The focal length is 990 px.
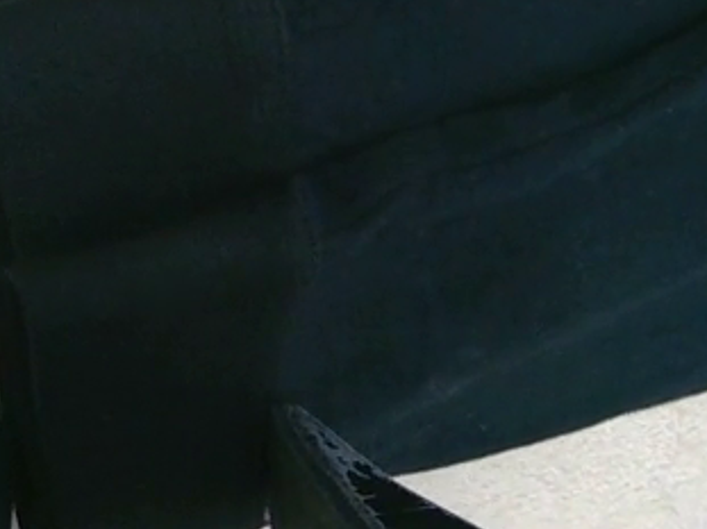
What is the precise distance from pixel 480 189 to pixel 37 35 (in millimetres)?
69

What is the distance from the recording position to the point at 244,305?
0.441ft

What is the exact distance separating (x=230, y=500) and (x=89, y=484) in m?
0.023

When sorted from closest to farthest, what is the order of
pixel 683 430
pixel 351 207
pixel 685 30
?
pixel 351 207, pixel 685 30, pixel 683 430

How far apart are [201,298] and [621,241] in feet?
0.239

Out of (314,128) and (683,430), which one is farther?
(683,430)

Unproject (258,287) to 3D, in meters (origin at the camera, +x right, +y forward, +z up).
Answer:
(-0.013, 0.135, -0.003)

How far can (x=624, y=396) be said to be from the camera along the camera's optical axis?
7.62 inches

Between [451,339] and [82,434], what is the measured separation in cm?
6.0

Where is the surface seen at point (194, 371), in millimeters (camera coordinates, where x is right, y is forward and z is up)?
(-22, 134, -14)

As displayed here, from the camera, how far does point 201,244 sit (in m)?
0.130

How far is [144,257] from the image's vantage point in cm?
12.6

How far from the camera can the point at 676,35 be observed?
0.166 meters

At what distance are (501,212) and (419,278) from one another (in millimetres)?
16

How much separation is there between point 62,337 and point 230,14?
48 mm

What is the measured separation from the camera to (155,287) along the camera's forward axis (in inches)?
4.97

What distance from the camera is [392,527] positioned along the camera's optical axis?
9.7 cm

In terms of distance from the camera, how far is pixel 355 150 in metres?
0.145

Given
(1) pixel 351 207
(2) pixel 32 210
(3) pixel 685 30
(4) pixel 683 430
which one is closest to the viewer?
(2) pixel 32 210

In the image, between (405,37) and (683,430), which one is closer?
(405,37)

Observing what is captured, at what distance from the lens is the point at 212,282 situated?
0.428ft

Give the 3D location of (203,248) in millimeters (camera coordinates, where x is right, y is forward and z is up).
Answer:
(-20, 130, 2)
